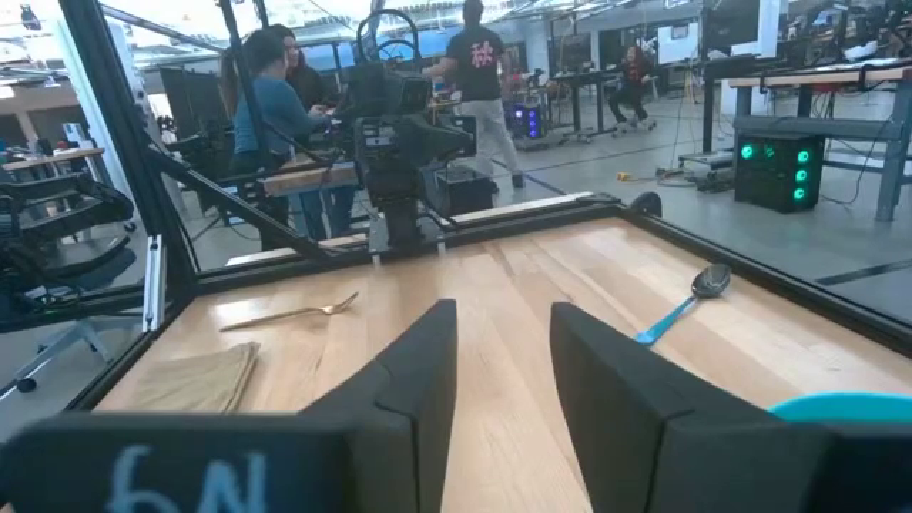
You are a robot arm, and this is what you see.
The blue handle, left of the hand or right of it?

Hmm, right.

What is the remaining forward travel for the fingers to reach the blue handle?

Still 31.6 cm.

